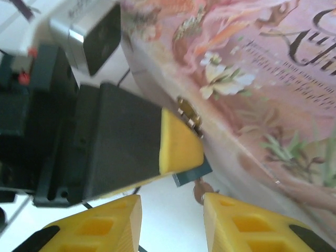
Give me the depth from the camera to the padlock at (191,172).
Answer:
12 cm
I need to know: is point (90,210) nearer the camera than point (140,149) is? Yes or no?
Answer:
yes
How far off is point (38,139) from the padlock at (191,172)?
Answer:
8 cm
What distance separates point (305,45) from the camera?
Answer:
13 cm
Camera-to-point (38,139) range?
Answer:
8 cm
